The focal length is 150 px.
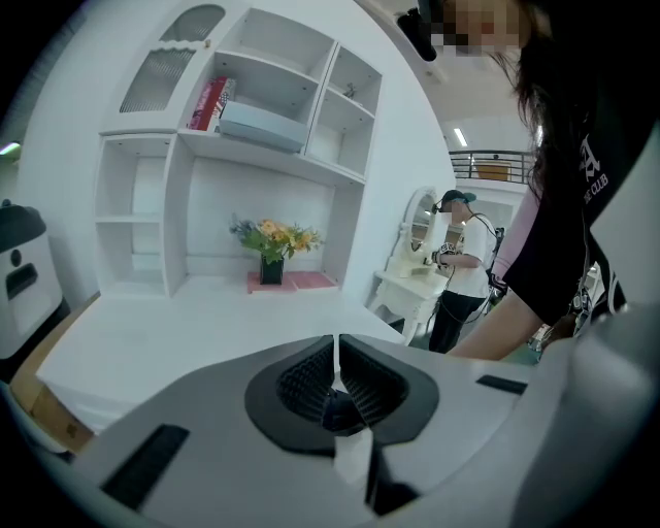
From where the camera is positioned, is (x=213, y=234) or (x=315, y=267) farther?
(x=315, y=267)

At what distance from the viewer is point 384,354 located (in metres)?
0.077

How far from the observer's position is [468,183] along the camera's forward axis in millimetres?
2685

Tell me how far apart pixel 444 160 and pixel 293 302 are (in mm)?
2170

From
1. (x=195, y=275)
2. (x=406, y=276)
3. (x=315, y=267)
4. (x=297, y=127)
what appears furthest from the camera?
(x=406, y=276)

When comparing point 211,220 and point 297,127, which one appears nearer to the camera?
point 297,127

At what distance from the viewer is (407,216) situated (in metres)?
1.214

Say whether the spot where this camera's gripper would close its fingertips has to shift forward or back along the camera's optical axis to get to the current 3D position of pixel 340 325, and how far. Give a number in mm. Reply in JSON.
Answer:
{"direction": "forward", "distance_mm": 382}

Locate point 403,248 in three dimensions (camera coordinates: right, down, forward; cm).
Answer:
(62.7, -12.2, 128.9)

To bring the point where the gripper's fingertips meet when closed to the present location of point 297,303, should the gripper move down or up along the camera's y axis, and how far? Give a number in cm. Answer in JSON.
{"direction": "down", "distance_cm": 10.1}

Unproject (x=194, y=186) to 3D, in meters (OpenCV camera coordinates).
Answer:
(-0.551, -0.304, 0.464)

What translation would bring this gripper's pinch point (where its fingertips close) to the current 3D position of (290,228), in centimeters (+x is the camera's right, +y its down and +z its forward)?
(-14.4, -16.3, 37.9)

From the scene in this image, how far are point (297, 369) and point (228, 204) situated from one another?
2.337 ft

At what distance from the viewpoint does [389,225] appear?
1.150 meters

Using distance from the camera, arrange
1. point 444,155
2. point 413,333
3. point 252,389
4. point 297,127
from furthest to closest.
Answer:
1. point 444,155
2. point 413,333
3. point 297,127
4. point 252,389

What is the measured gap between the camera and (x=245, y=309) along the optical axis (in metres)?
0.445

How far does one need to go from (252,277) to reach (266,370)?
65.7cm

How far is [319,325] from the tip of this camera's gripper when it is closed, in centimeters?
39.0

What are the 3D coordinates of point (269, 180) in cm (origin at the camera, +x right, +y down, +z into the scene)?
(-27.9, -36.3, 62.2)

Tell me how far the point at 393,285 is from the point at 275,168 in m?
1.038

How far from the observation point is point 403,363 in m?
0.066

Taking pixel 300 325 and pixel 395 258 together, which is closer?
pixel 300 325

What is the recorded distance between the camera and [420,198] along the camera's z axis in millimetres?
1201

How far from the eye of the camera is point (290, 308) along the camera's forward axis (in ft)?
1.689

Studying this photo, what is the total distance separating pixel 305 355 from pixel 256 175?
73.4cm

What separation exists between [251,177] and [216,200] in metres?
0.176

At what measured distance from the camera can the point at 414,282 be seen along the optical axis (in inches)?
44.85
